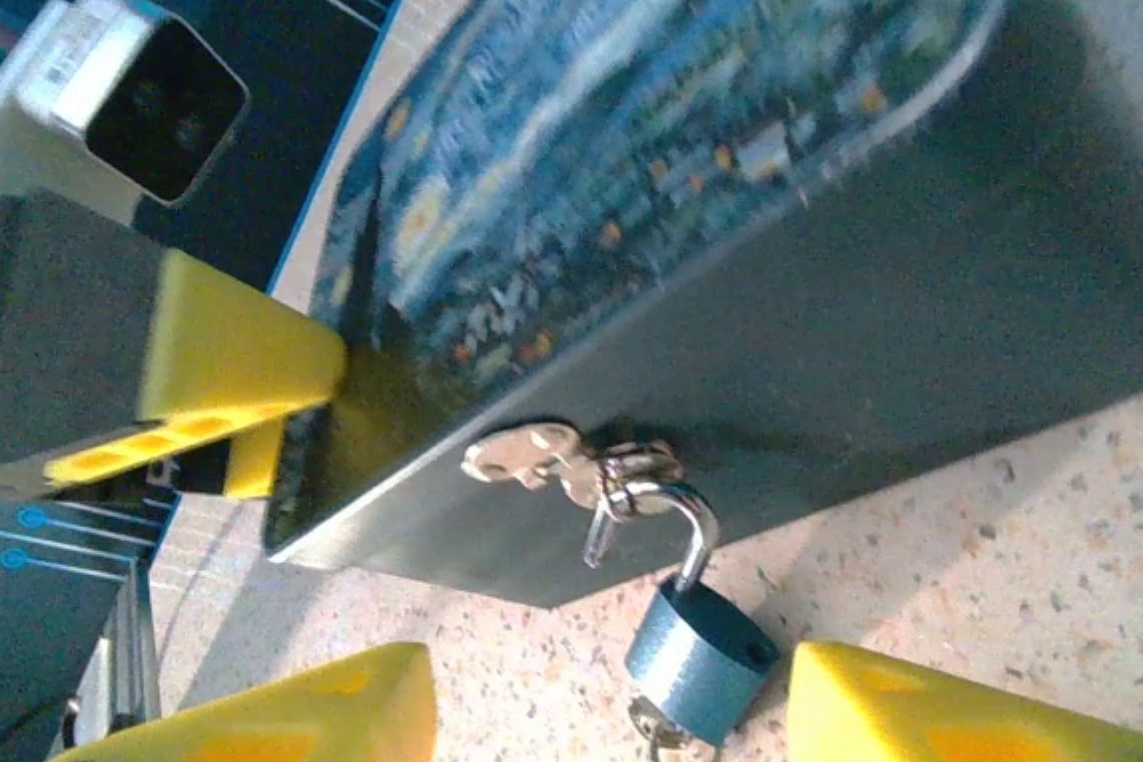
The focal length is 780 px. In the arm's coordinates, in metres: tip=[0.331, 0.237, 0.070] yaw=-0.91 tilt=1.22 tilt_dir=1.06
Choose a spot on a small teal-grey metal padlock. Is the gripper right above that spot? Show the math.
Small teal-grey metal padlock: at (701, 661)
Going straight down, the gripper lands at: (889, 738)
Error right in the picture ≈ -0.022 m
Error up in the picture ≈ 0.014 m
Picture right, in the arm's axes = (cos(yaw), sin(yaw)) = (cos(-0.91), sin(-0.91)) = (0.614, -0.790)
Picture up, in the arm's axes = (-sin(yaw), cos(yaw)) = (0.790, 0.614)
Move = error right · picture right + error up · picture up = -0.022 · (0.614, -0.790) + 0.014 · (0.790, 0.614) = (-0.002, 0.026) m
Goal = tip + move = (0.331, 0.237) + (-0.002, 0.026) = (0.329, 0.263) m
Distance to move = √((-0.002)² + 0.026²) = 0.026 m
Lined up (within 0.02 m)? 0.026 ≥ 0.02, so no
